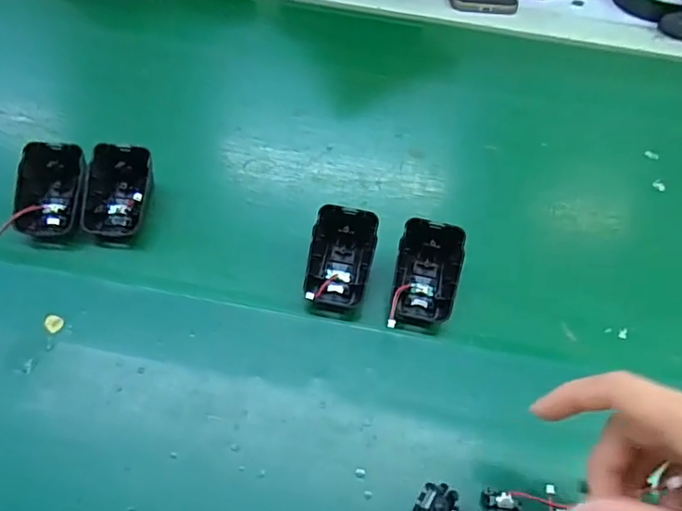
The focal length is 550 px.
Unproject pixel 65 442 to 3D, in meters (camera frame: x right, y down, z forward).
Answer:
(-0.163, 0.111, 0.325)

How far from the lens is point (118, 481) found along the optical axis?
31.1 cm

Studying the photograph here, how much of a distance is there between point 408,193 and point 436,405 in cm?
18.5

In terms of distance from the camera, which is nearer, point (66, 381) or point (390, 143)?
point (66, 381)

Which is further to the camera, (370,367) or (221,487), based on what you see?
(370,367)

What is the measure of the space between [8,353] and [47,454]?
2.84 inches

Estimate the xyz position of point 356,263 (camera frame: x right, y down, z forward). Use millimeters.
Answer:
(11, 6, 394)

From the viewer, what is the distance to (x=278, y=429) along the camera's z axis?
0.331 m

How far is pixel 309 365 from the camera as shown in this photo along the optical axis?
35.4 cm

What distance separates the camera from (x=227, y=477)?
0.315 metres

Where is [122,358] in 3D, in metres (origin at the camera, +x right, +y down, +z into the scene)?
(-0.140, 0.066, 0.353)

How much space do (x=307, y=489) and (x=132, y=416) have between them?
115 mm

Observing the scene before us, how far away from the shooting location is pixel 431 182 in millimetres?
465

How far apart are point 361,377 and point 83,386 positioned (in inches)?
6.83

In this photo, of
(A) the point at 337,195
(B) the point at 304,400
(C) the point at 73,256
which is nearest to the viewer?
(B) the point at 304,400

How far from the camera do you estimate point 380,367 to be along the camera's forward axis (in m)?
0.355

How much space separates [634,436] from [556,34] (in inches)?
20.19

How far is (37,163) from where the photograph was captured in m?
0.405

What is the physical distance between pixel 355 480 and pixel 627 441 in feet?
0.479

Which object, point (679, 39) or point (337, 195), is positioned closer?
point (337, 195)

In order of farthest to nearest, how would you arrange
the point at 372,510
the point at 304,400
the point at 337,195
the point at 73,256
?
the point at 337,195, the point at 73,256, the point at 304,400, the point at 372,510

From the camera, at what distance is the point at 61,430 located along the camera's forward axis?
0.328m

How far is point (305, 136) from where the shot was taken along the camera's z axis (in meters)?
0.492
